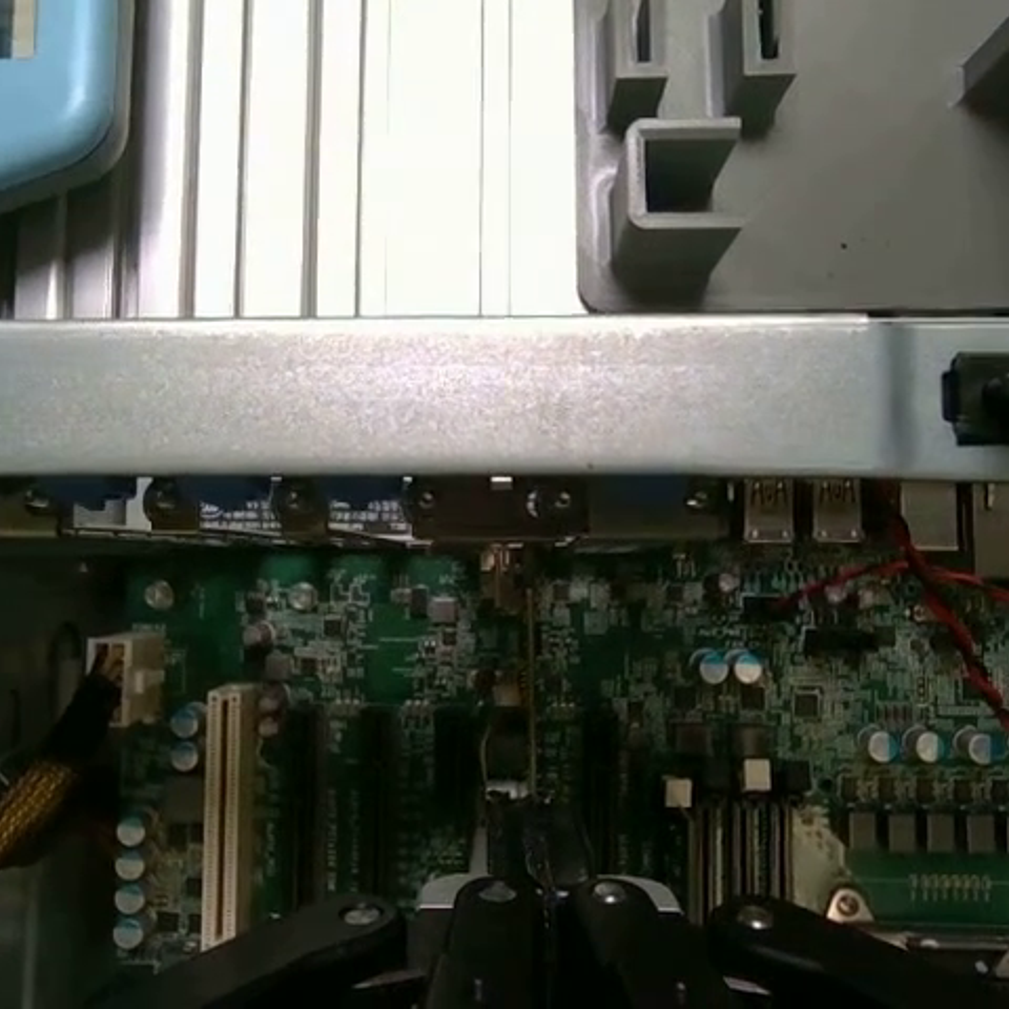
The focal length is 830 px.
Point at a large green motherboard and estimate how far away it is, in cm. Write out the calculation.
Pixel: (745, 745)
Endpoints: (123, 761), (1006, 734)
Span in pixels = √((1006 − 123)² + (761 − 734)²) = 883 px
Actual span ≈ 24.6 cm
Depth = focal length × actual span ÷ span in pixels = 830 × 24.6 ÷ 883 = 23.1 cm
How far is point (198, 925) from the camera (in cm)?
22.9
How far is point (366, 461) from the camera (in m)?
0.09
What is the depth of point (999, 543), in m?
0.20
